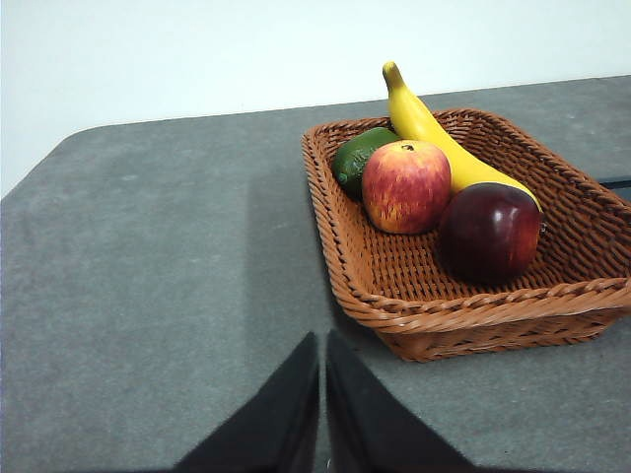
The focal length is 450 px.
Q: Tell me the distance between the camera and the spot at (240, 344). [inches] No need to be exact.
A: It's about 11 inches away.
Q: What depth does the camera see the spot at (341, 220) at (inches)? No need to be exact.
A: It's roughly 12 inches from the lens.
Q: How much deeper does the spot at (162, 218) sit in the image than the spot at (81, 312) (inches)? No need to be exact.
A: About 4 inches.
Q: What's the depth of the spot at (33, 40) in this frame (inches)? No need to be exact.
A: Somewhere near 24 inches.
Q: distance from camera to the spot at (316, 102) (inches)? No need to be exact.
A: About 28 inches from the camera.
